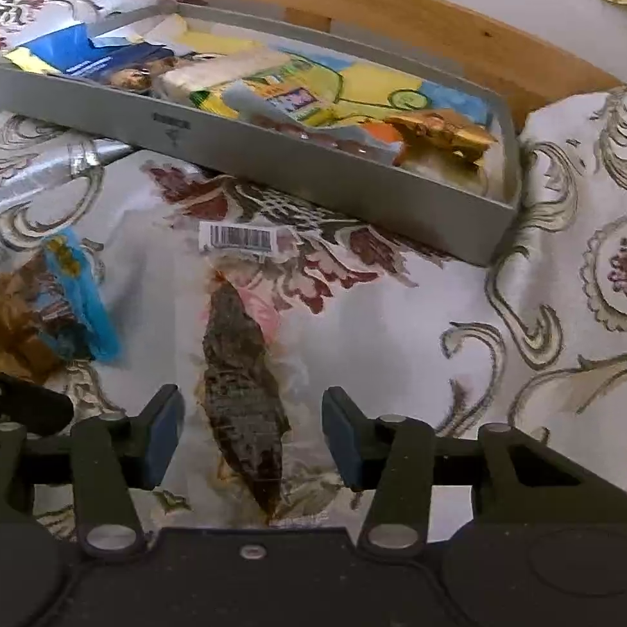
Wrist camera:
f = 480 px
> Direction check: does moving the wooden headboard @ (534, 74) to the dark snack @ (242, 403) mean going left or right in the image?
left
> Which side of the image should the grey tray @ (441, 215) move toward to become horizontally centred?
left
> When the dark snack is moved to the wooden headboard @ (534, 74), is the motion up or down in the image?
up
> i need to know: does the wooden headboard @ (534, 74) go farther from the camera or closer to the camera when it's moved to the dark snack?
closer
> What depth direction, closer to the camera or farther from it, takes the wooden headboard @ (534, 74) to the grey tray @ (441, 215)?
closer
> To reach the grey tray @ (441, 215) in this image, which way should the wooden headboard @ (534, 74) go vertically?
down
